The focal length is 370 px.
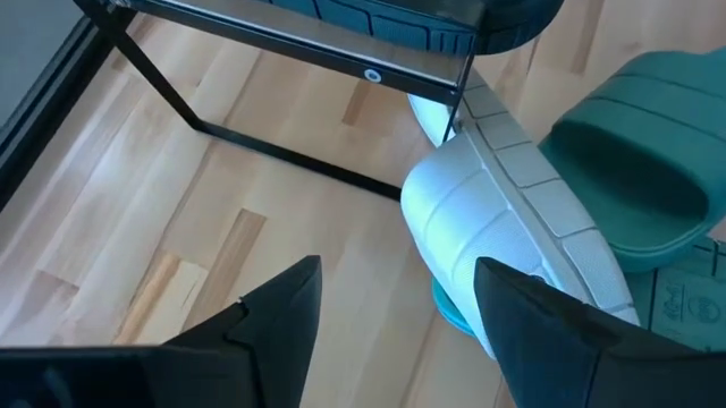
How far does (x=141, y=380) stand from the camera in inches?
1.38

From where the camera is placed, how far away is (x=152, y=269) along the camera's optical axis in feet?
0.92

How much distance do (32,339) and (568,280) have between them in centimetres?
35.5

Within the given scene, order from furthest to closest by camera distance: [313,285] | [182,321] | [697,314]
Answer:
[182,321] > [697,314] > [313,285]

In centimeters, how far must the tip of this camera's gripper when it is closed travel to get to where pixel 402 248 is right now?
17.2

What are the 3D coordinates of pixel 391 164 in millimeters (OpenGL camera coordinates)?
(21, 35, -299)

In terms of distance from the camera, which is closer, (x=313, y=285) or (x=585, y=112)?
(x=313, y=285)

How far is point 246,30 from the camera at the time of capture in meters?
0.16

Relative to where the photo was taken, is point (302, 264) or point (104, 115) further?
point (104, 115)

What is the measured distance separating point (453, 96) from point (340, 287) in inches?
6.78

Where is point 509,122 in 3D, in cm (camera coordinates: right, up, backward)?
(7.0, 4.1, -17.7)

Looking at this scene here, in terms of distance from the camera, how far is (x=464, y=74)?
14.3 centimetres

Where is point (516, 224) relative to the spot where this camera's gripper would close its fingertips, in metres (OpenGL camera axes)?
(0.048, 0.012, -0.032)

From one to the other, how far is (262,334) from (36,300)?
1.051 feet

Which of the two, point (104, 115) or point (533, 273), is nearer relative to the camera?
point (533, 273)

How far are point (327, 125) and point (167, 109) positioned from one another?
0.14 meters

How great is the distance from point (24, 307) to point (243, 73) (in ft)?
0.83

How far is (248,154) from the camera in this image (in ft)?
1.00

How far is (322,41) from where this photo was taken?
15.1cm

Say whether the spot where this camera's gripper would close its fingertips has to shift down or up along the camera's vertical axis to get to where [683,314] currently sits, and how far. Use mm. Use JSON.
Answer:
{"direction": "down", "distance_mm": 39}

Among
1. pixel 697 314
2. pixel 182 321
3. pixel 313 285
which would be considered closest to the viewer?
pixel 313 285

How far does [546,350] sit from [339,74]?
299mm

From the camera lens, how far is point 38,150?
0.31m

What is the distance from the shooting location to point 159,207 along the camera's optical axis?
0.30 metres

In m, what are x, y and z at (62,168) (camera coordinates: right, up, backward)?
(-0.257, 0.034, -0.308)

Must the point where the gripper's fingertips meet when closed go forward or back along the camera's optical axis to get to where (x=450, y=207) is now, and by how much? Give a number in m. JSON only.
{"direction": "forward", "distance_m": 0.051}

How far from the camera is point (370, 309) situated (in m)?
0.27
